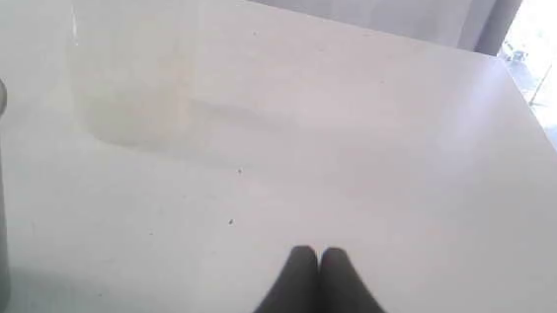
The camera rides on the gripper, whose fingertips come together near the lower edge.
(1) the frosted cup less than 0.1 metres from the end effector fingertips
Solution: No
